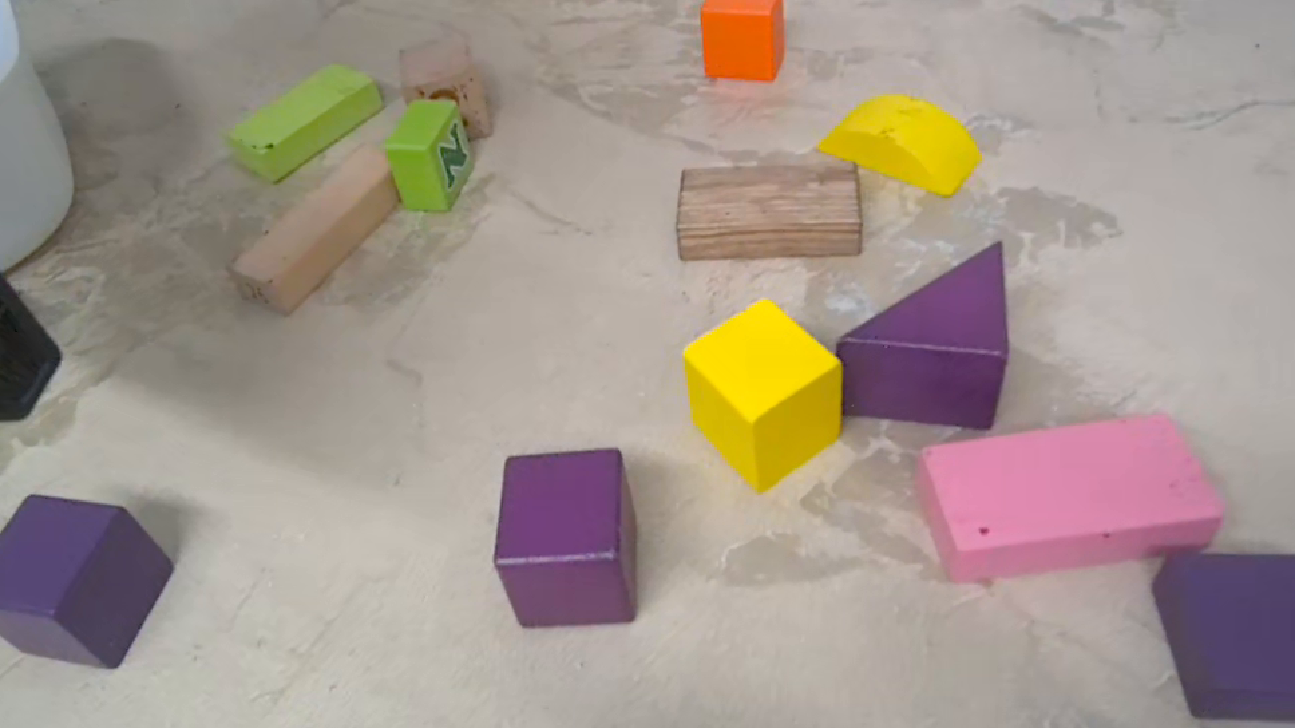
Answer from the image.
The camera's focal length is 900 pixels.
If the arm carries something sideways from the yellow cube seen at (x=765, y=376) to the pink bar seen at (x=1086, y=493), which direction does it move across the picture, left or right?
Right
From the camera's view, does putting your hand on the left side of the pink bar and pushing move the pink bar toward the yellow cube seen at (x=765, y=376)?
No
